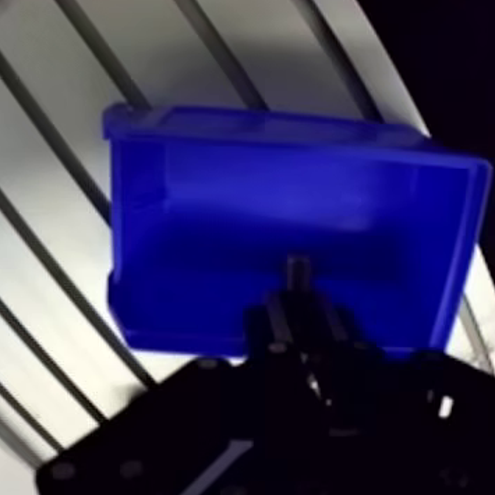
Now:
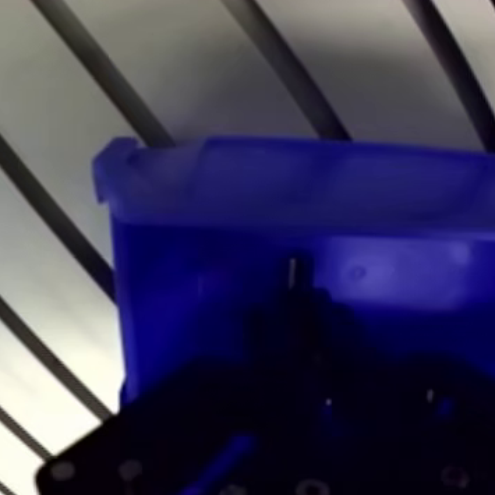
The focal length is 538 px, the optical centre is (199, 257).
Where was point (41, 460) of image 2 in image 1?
[38, 360]
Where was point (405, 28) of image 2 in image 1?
[306, 37]
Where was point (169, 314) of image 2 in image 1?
[144, 221]
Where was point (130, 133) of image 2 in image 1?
[124, 101]
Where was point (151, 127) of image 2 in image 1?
[137, 99]
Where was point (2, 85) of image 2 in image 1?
[39, 67]
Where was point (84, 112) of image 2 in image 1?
[94, 87]
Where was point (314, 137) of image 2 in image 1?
[244, 107]
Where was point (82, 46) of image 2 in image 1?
[95, 44]
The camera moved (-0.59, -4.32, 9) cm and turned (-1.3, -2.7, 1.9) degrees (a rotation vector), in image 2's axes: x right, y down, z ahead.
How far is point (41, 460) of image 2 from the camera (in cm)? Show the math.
Match in image 1: (38, 360)
Lens distortion: too large to triangulate
Estimated depth ~ 26.1 cm
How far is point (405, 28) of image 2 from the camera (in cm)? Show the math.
Match in image 1: (306, 37)
Lens distortion: too large to triangulate
Estimated depth ~ 15.5 cm
